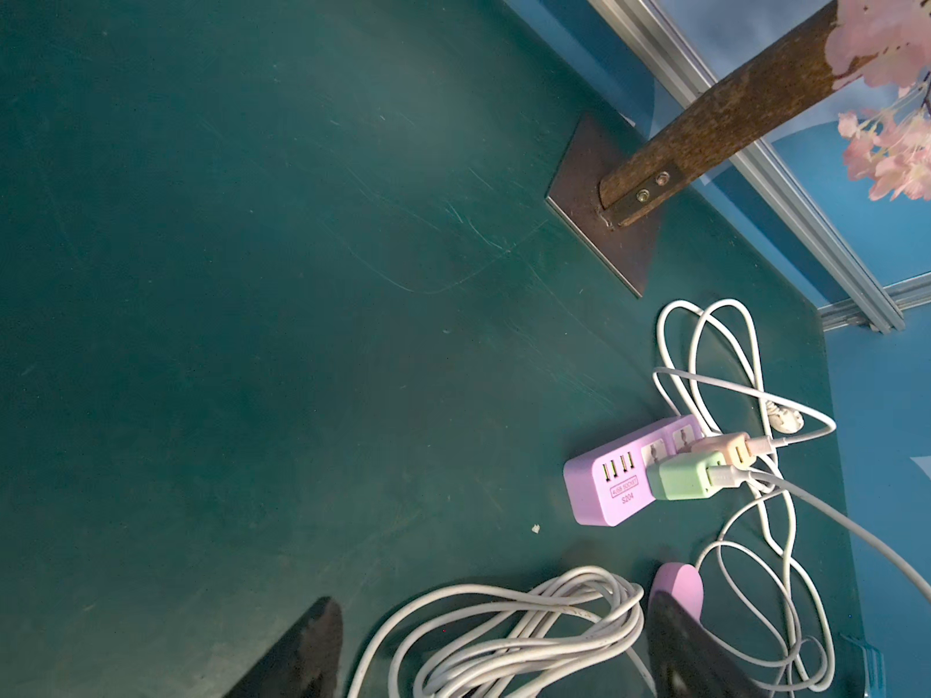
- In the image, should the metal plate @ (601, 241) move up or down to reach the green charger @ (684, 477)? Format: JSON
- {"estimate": "down"}
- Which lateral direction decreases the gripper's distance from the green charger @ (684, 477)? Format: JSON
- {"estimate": "right"}
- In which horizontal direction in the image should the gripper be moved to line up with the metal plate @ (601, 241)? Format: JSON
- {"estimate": "right"}
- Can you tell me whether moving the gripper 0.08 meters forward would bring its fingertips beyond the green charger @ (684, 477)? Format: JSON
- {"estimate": false}
